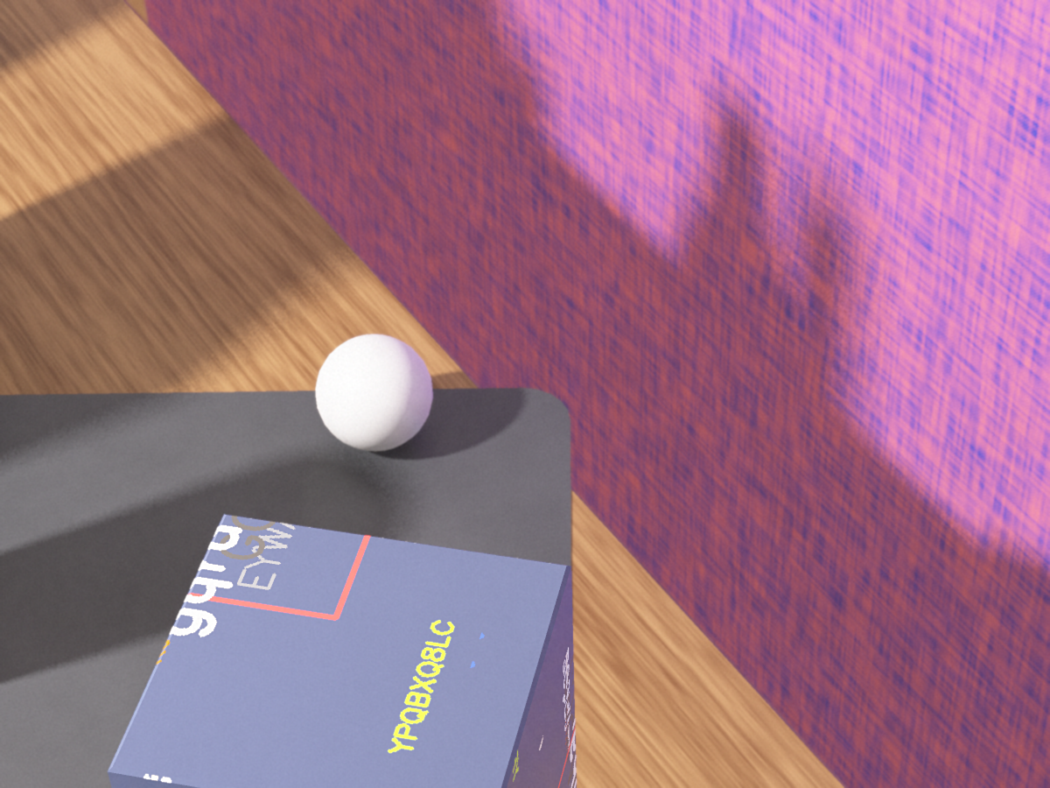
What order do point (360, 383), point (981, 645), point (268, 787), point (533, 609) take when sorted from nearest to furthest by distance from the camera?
point (268, 787), point (533, 609), point (360, 383), point (981, 645)

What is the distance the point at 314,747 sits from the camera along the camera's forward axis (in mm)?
410

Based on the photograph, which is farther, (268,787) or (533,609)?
(533,609)

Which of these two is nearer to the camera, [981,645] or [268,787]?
[268,787]

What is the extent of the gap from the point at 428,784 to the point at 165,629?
34.3 cm

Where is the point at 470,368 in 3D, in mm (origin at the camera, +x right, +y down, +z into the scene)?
(-36, -17, 1509)

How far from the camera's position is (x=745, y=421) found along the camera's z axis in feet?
3.921

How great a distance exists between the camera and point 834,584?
1179mm

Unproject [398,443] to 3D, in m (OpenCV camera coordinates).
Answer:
(-0.043, 0.017, 0.776)

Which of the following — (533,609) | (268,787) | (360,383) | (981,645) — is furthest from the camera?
(981,645)

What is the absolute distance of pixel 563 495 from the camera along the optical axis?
770mm

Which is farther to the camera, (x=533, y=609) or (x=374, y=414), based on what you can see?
(x=374, y=414)

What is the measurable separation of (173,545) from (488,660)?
1.158 feet

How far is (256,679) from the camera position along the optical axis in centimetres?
42.2

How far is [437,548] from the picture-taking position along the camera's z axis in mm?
445

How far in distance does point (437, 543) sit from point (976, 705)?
1.427 feet

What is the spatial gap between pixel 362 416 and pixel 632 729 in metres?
0.145

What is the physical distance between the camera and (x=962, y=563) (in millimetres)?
1060

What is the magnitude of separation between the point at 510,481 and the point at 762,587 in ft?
1.649

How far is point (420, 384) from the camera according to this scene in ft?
2.526

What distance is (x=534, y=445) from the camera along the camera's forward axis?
31.04 inches

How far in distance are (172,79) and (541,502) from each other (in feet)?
0.971

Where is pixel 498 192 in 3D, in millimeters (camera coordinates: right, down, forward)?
(-16, -120, 1358)
